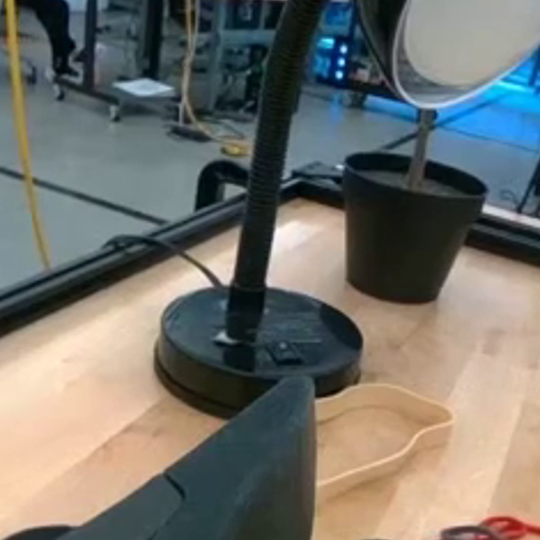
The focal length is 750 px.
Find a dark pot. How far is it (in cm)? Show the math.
Location: (405, 224)
Edges: (347, 217), (462, 242)
Apparent span = sqrt((462 - 347)**2 + (242 - 217)**2) = 118 px
Real span ~ 9.2 cm
Distance = focal length * real span / apparent span = 750 * 9.2 / 118 = 58.5 cm
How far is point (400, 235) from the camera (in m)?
0.572
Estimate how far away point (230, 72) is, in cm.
503.2
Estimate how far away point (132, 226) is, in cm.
288.9
